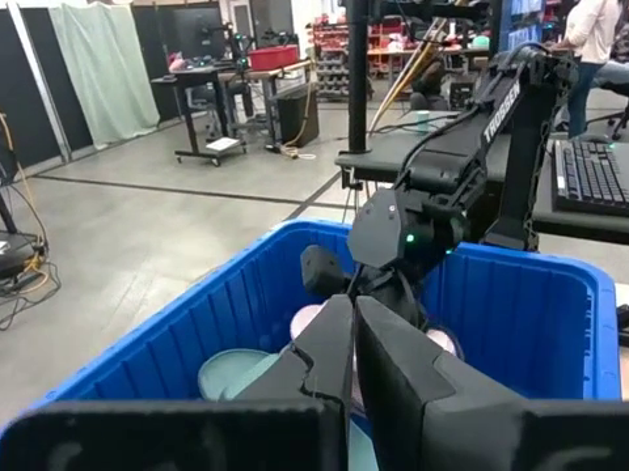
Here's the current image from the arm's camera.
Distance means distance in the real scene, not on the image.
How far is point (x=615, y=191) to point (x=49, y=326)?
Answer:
Just about 100.8 in.
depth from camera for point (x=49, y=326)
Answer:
Point (x=49, y=326) sits about 89.5 in away.
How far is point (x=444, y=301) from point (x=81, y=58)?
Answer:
Roughly 212.9 in in a straight line.
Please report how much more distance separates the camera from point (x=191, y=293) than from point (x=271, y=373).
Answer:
Something like 17.4 in.
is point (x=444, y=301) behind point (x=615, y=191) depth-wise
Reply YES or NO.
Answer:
NO
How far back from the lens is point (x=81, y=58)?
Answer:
That's 185.9 in.
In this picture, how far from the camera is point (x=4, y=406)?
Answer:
Its depth is about 71.0 in.
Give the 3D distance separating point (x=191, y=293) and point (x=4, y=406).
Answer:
About 74.1 in apart.
